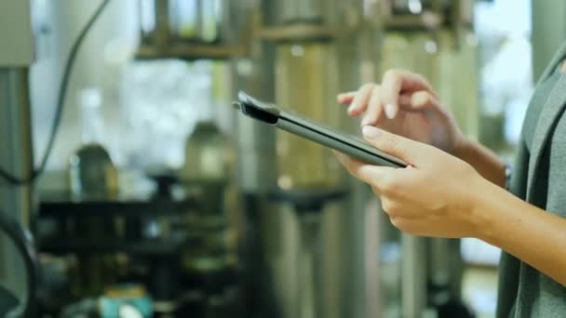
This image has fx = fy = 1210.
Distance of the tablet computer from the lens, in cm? 117.0
